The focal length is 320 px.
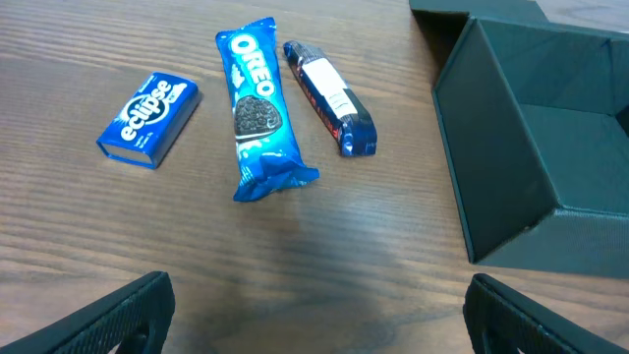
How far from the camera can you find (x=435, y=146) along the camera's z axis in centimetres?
27.9

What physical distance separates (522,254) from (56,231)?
0.293 m

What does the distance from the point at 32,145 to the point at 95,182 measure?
2.42 inches

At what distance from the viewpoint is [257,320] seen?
0.185m

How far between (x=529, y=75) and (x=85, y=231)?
382 mm

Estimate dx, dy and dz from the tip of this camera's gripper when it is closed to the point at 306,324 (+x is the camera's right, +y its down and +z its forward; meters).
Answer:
(-0.005, 0.052, 0.091)

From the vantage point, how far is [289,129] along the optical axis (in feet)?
0.730

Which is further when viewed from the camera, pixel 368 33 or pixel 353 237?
pixel 368 33

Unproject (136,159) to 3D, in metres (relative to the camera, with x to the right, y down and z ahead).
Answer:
(-0.128, -0.012, 0.225)

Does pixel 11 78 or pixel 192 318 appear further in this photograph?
pixel 11 78

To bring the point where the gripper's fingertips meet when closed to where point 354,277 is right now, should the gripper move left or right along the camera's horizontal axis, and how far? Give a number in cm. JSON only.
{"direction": "right", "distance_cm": 2.5}

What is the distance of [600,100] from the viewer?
1.036 ft

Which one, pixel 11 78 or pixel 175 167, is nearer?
pixel 175 167

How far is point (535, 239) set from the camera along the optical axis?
0.587ft

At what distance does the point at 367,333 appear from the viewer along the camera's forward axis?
0.187 meters

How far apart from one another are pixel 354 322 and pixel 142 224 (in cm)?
14.9

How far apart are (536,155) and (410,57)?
8.58 inches

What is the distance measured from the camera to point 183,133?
0.254 m

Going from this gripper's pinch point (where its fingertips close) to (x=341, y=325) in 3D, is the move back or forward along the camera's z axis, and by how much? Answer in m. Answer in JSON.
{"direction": "forward", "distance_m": 0.093}

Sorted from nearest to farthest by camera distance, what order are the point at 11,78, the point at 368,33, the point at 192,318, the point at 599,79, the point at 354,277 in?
the point at 192,318
the point at 354,277
the point at 11,78
the point at 599,79
the point at 368,33

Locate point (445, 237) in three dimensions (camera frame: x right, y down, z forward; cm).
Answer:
(9.3, 4.3, 23.0)

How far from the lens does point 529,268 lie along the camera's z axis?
21.9 centimetres

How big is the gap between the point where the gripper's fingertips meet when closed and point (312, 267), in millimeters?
113

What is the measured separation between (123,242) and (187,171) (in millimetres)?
63

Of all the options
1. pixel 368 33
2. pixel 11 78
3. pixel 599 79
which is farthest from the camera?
pixel 368 33

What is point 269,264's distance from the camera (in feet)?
0.669

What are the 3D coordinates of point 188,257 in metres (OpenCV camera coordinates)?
(-0.081, 0.050, 0.200)
